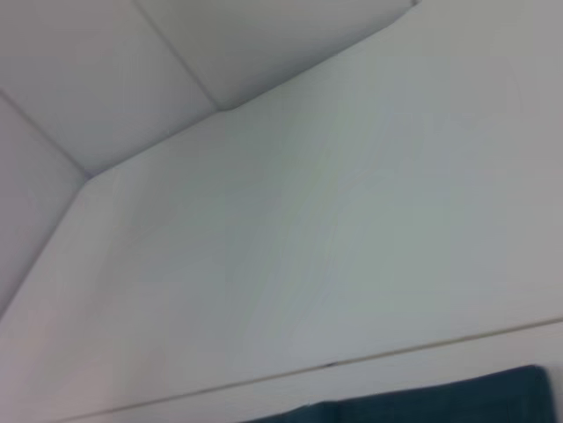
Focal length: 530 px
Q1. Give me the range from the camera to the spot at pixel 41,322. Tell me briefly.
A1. About 33.4 inches from the camera.

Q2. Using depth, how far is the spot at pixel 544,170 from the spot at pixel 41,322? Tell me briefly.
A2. My estimate is 29.6 inches.

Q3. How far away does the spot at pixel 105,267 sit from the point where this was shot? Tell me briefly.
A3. Around 33.2 inches.

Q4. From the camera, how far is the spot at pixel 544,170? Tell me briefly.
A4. The camera is 17.7 inches from the spot at pixel 544,170.

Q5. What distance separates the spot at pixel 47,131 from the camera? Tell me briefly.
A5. Roughly 44.7 inches.

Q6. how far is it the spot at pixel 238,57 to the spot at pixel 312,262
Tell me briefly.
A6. approx 20.0 inches

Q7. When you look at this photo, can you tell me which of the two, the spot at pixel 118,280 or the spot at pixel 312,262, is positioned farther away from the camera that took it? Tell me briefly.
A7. The spot at pixel 118,280 lies farther out.

